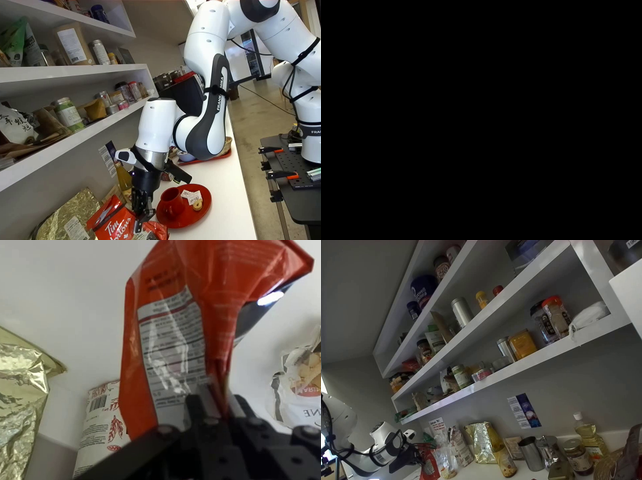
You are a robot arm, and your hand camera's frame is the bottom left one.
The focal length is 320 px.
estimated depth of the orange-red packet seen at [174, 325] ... 6.7 in.
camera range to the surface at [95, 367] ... 20.1 in.
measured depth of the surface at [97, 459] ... 17.6 in.
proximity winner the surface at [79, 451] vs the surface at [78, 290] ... The surface at [78, 290].
